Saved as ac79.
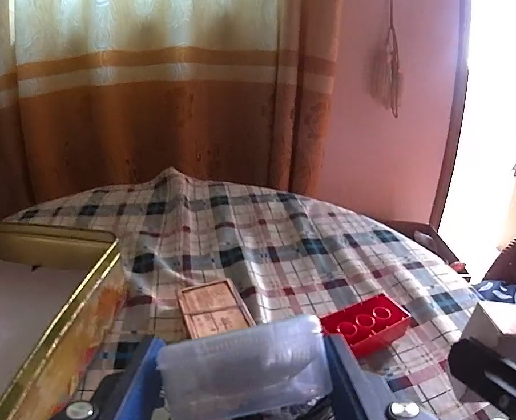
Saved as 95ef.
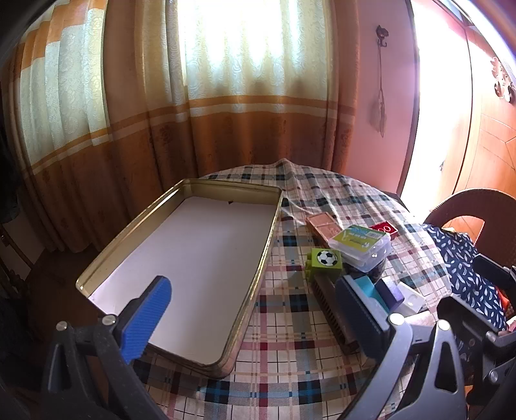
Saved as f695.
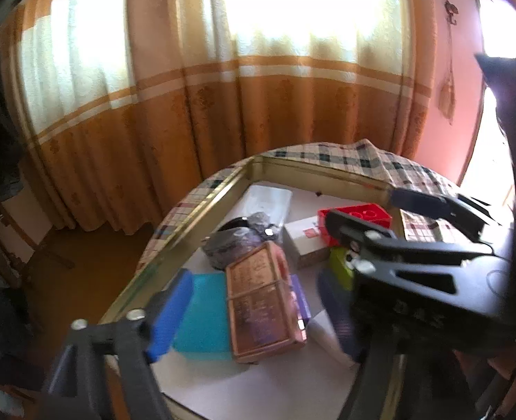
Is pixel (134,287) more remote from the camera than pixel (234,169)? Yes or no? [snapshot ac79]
no
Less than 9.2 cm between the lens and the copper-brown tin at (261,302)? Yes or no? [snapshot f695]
no
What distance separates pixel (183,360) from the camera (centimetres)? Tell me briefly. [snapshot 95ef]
Maybe 11.6 cm.
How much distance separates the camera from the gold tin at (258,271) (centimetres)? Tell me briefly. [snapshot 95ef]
It's about 18.8 cm away.
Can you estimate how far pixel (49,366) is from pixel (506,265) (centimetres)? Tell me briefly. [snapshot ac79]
I'd say 56.0 cm.
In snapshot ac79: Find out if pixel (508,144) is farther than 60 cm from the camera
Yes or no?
yes
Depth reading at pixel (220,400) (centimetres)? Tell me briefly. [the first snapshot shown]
Roughly 9.5 cm.
